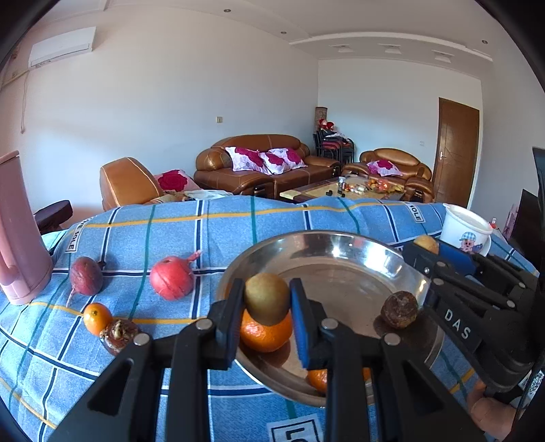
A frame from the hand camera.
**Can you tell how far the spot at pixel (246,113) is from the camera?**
roughly 2749 mm

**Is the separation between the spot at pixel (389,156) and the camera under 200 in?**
yes

